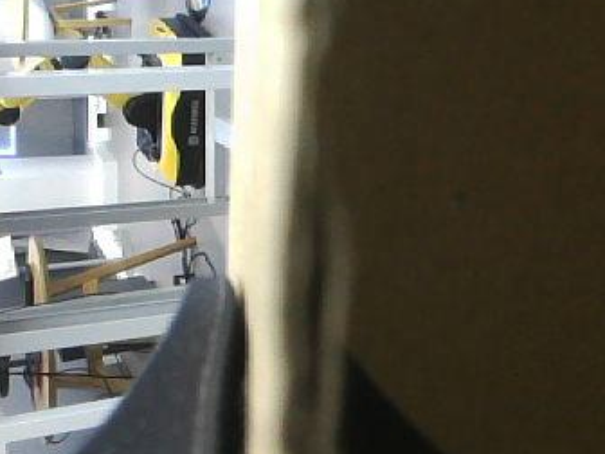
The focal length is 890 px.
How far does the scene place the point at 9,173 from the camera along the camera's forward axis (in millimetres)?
5401

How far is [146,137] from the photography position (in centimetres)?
477.7

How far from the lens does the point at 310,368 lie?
9.3 cm

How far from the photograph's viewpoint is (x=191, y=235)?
15.053 ft

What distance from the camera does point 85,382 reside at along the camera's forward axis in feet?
12.538

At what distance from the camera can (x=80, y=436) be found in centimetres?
290.6

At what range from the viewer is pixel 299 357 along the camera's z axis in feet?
0.312

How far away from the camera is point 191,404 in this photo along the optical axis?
0.087 meters

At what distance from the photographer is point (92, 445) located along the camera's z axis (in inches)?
3.17
